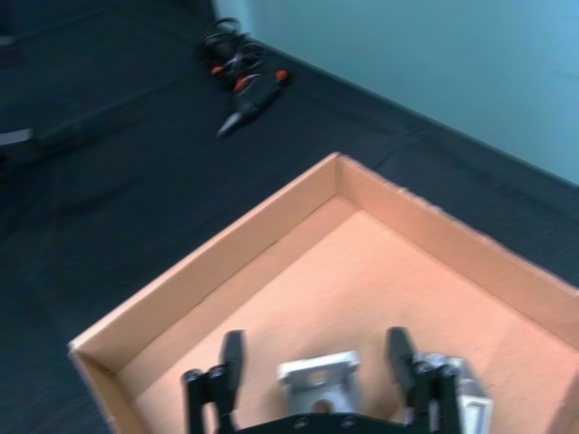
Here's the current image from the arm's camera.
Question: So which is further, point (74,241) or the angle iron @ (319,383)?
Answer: Point (74,241).

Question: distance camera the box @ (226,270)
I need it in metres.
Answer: 0.233m.

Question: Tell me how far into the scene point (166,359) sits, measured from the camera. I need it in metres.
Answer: 0.208m.

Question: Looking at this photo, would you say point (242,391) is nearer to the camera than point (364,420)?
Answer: No.

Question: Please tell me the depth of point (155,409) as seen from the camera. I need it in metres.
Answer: 0.191m.

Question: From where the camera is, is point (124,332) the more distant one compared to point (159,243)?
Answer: No.

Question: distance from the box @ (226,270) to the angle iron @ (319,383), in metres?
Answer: 0.093m.

